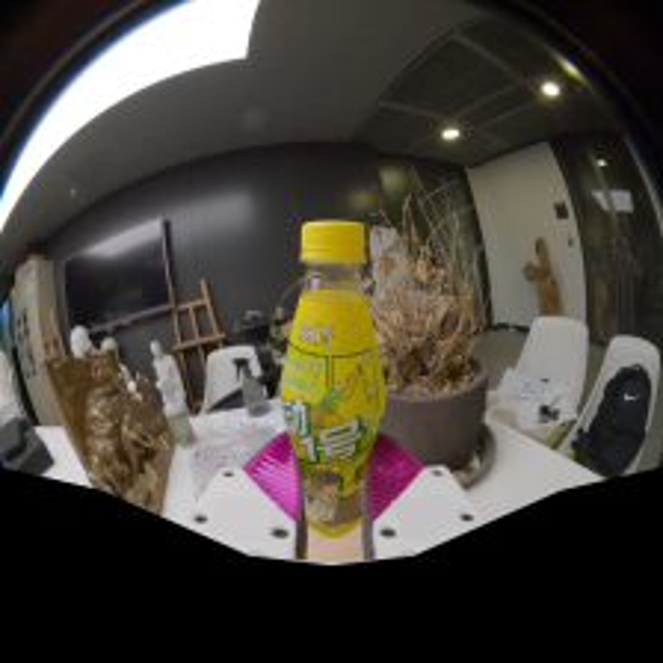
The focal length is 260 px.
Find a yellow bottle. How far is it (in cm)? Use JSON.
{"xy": [332, 383], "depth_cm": 9.9}
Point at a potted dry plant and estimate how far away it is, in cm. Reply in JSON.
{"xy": [430, 300], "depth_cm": 45.0}
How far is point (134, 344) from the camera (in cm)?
196.0
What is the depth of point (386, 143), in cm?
245.0
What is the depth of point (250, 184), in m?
2.121
